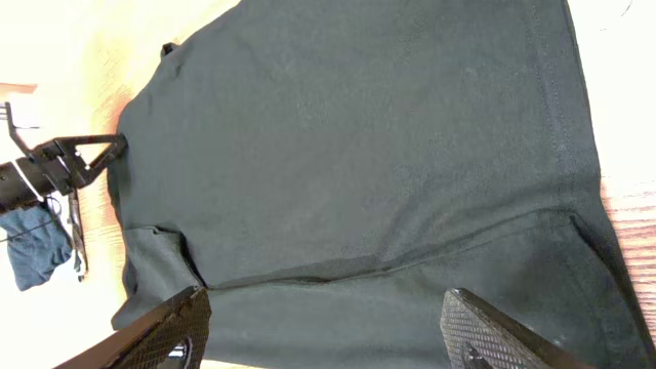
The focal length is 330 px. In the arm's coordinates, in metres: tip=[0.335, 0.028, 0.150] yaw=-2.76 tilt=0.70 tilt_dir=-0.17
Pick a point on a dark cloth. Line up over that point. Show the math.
Dark cloth: at (359, 164)
Where the gripper would land: (462, 220)
Offset right in the image ≈ -0.081 m
Offset up in the image ≈ 0.036 m
Image right, in the arm's axes = (cos(yaw), sin(yaw)) = (cos(-2.76), sin(-2.76)) = (-0.928, -0.372)
Image up, in the arm's axes = (-sin(yaw), cos(yaw)) = (0.372, -0.928)
Move = offset right × image right + offset up × image up = -0.081 × (-0.928, -0.372) + 0.036 × (0.372, -0.928) = (0.089, -0.003) m
New position = tip + move = (0.335, 0.028) + (0.089, -0.003) = (0.424, 0.025) m
Distance to move = √(0.089² + (-0.003)²) = 0.089 m
Lined up before moving (within 0.02 m)? 0.089 ≥ 0.02, so no
